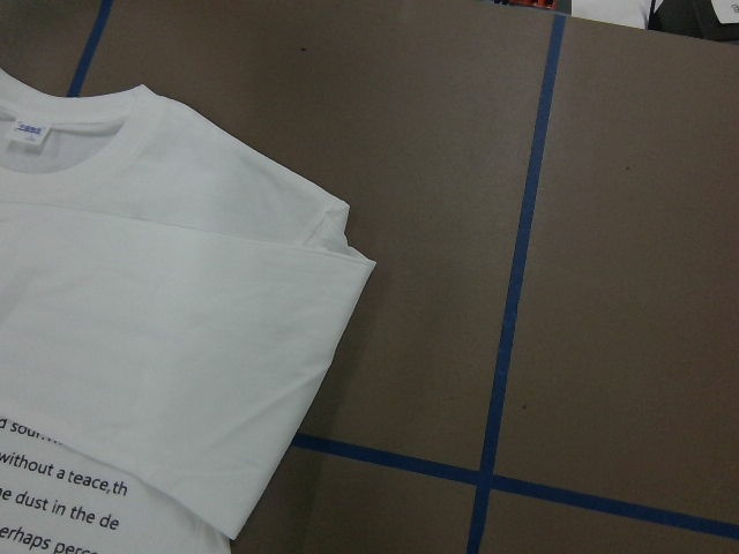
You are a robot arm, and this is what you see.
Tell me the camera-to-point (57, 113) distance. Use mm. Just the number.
457
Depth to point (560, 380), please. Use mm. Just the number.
402
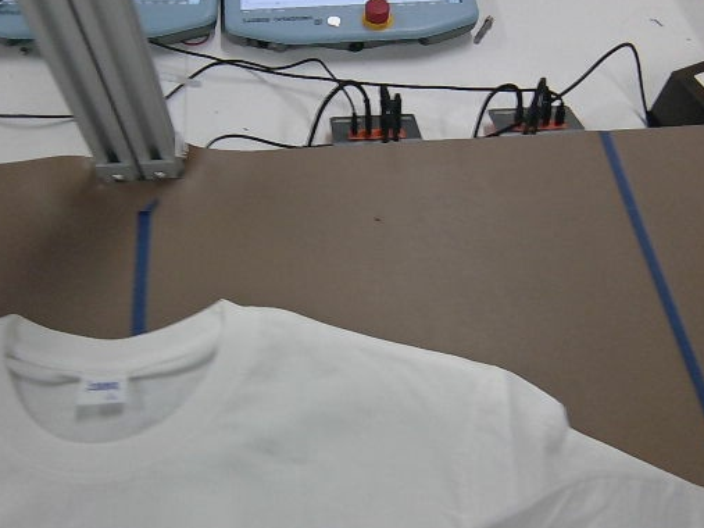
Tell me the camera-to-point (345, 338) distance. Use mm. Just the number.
467
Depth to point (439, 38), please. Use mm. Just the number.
766
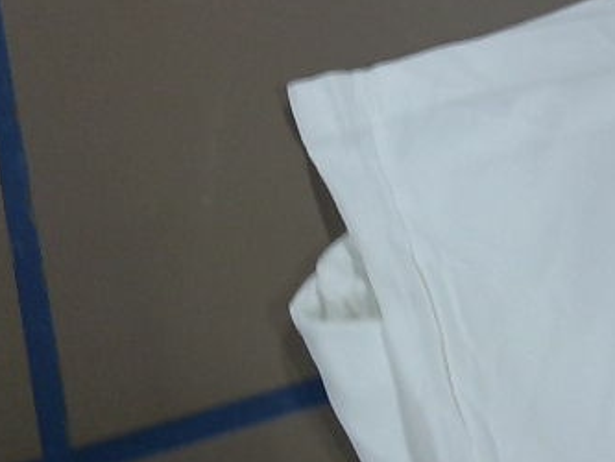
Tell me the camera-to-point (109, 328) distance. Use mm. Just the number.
310
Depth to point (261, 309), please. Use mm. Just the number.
307
